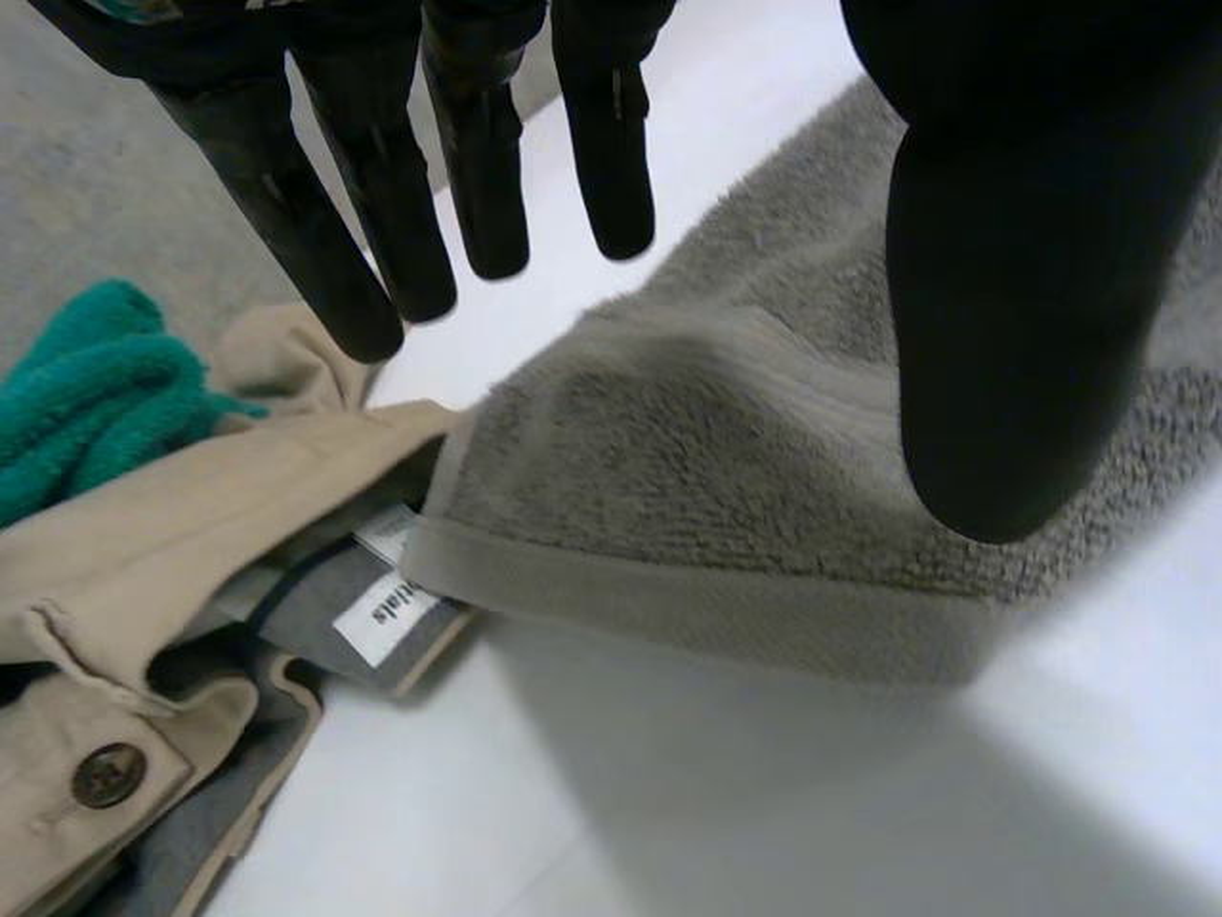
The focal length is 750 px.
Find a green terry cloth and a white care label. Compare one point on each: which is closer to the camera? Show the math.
Green terry cloth: pixel (104, 396), depth ≈ 27.1 cm
White care label: pixel (384, 616), depth ≈ 20.7 cm
Compare the depths: 20.7 < 27.1
Closer to the camera: white care label
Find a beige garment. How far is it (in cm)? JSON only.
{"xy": [107, 574], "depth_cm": 21.2}
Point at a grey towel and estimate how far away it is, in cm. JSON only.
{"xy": [684, 478], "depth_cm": 17.2}
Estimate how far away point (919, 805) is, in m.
0.148
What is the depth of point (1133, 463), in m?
0.145
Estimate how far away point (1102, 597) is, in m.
0.159
